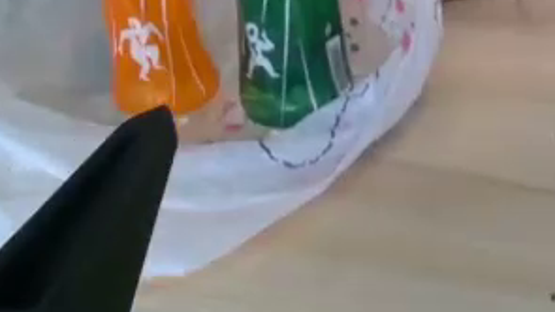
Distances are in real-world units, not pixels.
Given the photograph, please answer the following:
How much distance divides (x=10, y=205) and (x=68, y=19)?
16.9cm

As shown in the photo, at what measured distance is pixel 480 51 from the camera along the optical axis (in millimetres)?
467

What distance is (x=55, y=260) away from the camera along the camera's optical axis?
0.095 m

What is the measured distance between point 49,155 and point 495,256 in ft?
0.735

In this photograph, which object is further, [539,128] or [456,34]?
[456,34]

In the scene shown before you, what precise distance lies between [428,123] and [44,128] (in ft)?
0.724

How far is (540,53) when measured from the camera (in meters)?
0.454

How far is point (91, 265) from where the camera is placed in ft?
0.308

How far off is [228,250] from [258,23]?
0.126 m

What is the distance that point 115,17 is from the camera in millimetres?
376

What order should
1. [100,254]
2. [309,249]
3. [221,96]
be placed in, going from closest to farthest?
[100,254] < [309,249] < [221,96]

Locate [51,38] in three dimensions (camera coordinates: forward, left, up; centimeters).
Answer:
(43.4, 14.7, 7.8)

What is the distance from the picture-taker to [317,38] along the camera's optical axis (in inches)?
13.80

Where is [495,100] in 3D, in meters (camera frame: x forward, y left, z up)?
(0.403, -0.148, 0.038)

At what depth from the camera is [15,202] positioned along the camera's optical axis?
323 millimetres

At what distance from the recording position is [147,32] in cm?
37.4

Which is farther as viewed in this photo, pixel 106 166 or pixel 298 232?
pixel 298 232

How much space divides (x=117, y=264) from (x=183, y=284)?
0.203 metres

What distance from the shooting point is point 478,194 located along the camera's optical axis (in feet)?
1.065

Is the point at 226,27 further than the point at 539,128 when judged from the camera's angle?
Yes

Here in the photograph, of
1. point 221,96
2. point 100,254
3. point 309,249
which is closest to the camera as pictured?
point 100,254

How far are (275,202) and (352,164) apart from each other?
0.062 m

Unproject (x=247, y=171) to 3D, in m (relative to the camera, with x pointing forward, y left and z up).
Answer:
(0.336, 0.015, -0.008)
